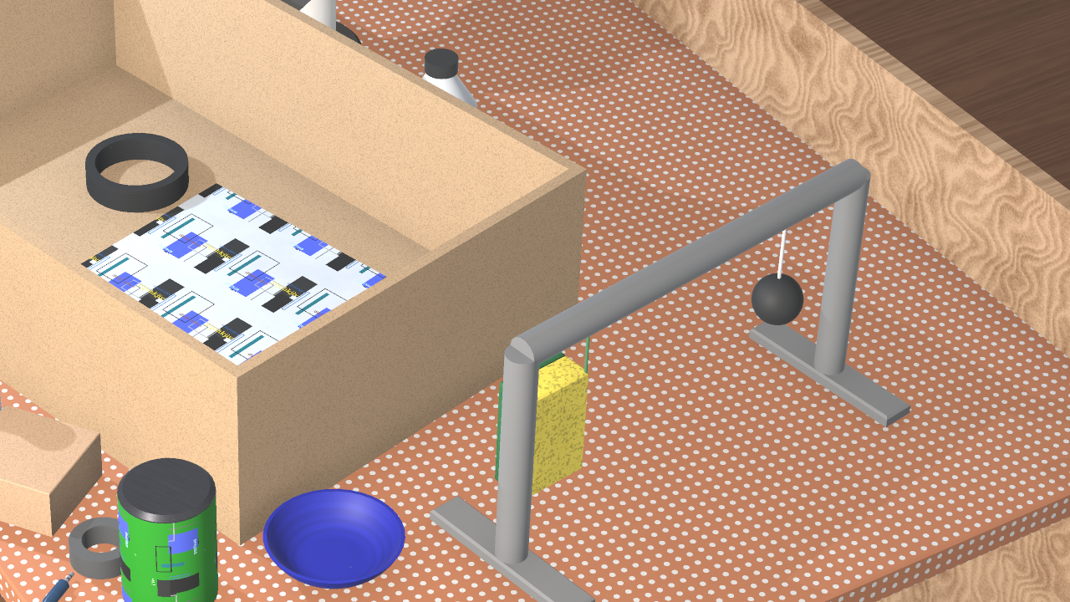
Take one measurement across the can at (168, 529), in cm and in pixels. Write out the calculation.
True size ≈ 7.3 cm
Edges: (119, 531), (215, 529)
Size in the image = √((215 - 119)² + (531 - 529)²) = 96 px
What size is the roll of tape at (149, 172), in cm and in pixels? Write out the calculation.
True size ≈ 9.3 cm
Edges: (85, 172), (188, 172)
Size in the image = 188 - 85 = 103 px
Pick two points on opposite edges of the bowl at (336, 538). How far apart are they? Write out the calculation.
True size ≈ 11.1 cm
Edges: (263, 538), (405, 538)
Size in the image = 405 - 263 = 142 px
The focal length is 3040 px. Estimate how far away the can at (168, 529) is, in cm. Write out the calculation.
Depth = focal length · true size / size in the image = 3040 · 7.3 / 96 = 231.2 cm
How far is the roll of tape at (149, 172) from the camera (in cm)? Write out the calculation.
Depth = focal length · true size / size in the image = 3040 · 9.3 / 103 = 274.5 cm
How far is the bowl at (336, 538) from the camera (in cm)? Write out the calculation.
Depth = focal length · true size / size in the image = 3040 · 11.1 / 142 = 237.6 cm
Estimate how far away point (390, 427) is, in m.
2.494
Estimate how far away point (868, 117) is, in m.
2.794
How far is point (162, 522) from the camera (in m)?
2.264
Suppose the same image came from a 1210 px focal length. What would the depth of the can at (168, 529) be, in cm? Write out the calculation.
Depth = focal length · true size / size in the image = 1210 · 7.3 / 96 = 92.0 cm
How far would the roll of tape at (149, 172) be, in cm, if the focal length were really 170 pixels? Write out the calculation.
Depth = focal length · true size / size in the image = 170 · 9.3 / 103 = 15.3 cm
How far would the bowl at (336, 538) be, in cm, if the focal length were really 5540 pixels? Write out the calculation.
Depth = focal length · true size / size in the image = 5540 · 11.1 / 142 = 433.1 cm
